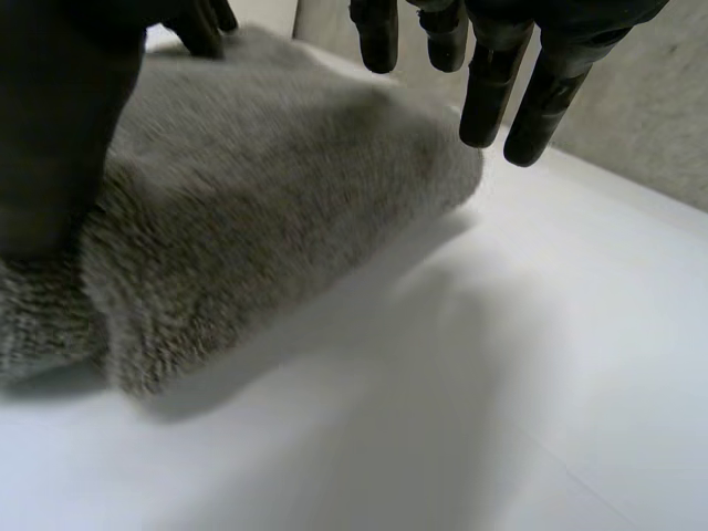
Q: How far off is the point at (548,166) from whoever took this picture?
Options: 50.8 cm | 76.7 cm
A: 50.8 cm
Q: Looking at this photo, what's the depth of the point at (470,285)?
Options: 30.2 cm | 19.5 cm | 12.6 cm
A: 30.2 cm
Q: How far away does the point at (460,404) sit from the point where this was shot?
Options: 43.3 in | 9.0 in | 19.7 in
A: 9.0 in
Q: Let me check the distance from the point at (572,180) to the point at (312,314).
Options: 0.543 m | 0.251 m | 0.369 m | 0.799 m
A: 0.369 m
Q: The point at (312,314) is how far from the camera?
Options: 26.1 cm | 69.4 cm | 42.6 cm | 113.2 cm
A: 26.1 cm
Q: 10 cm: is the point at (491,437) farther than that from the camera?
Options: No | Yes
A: Yes
